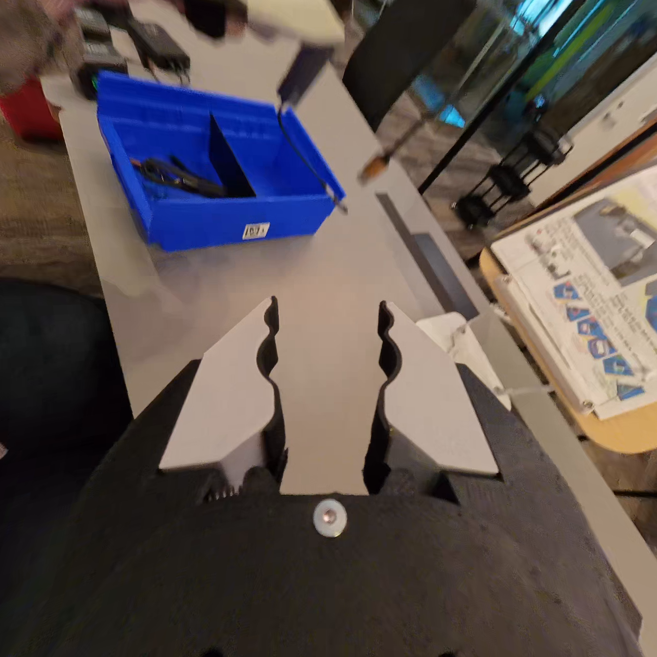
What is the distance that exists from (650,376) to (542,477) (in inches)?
18.35

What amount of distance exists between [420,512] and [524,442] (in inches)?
1.41

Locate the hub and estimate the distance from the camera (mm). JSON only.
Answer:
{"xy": [306, 67], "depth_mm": 192}

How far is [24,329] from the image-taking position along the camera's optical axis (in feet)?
0.983

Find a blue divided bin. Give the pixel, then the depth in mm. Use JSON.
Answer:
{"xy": [227, 220], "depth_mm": 378}

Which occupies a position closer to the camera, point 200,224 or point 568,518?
point 568,518

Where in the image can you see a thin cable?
[306, 160]

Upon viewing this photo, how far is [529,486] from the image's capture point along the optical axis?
0.192 feet

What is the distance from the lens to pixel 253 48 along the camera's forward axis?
756mm

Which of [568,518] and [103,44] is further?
[103,44]

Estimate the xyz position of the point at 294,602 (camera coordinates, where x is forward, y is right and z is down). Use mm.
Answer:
(40, -5, 40)

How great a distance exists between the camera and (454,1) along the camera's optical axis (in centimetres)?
86.6

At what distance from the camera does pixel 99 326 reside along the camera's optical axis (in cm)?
35.2

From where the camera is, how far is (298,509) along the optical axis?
5.1cm

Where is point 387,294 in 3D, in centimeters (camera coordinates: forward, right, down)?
(55.1, 11.8, -6.7)

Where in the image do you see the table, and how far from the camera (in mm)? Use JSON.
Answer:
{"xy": [320, 270], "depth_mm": 501}

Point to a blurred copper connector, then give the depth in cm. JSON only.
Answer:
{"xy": [373, 167], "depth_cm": 19.9}

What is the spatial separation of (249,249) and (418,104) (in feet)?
12.712

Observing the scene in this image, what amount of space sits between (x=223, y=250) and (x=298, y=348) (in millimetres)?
194

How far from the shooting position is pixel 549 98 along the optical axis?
4149 millimetres

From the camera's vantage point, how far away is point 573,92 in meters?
3.730

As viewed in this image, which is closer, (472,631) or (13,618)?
(472,631)
